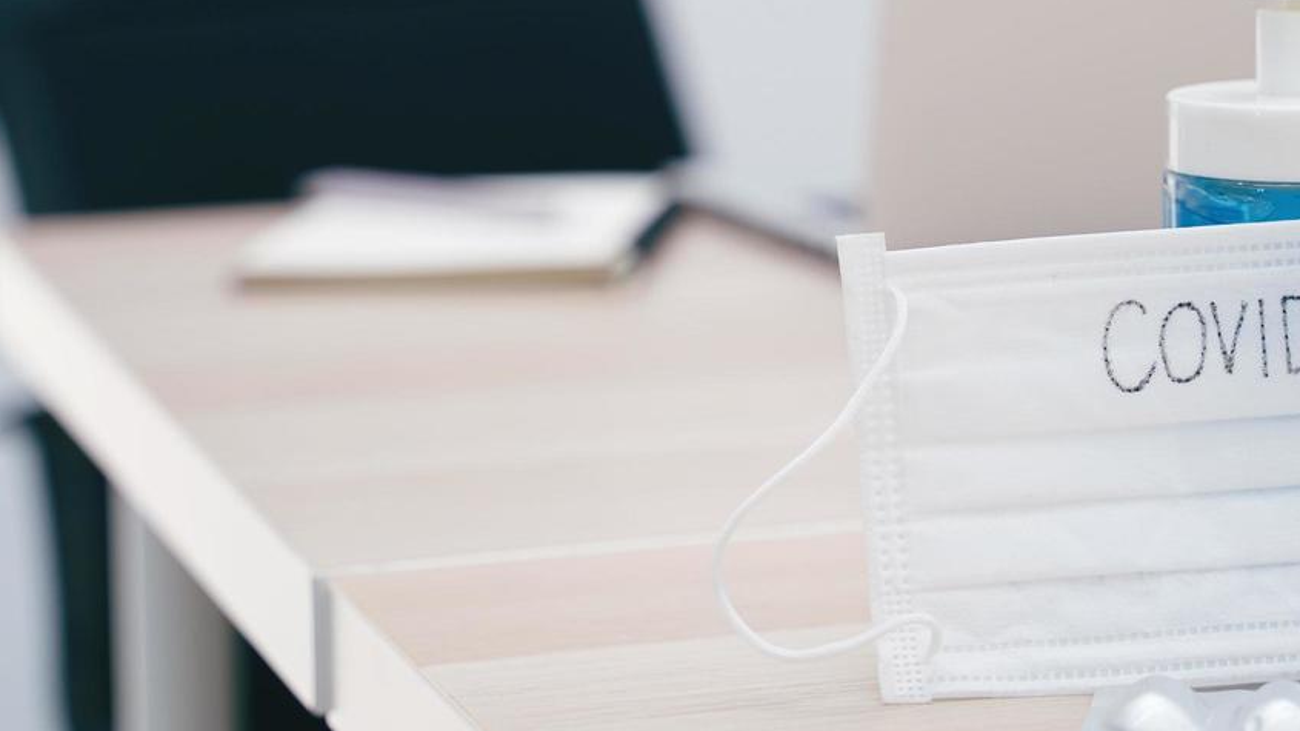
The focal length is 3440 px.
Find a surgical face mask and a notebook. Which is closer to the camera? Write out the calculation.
Surgical face mask: pixel (1285, 453), depth: about 74.2 cm
Notebook: pixel (457, 228), depth: about 143.6 cm
Comparison: 74.2 < 143.6
Closer: surgical face mask
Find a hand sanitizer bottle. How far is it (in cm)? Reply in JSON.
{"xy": [1297, 53], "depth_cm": 75.5}
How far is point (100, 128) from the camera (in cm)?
173.6
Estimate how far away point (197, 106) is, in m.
1.794
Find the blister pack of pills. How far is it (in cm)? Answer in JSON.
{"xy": [1285, 722], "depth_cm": 70.1}
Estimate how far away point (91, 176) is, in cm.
173.1
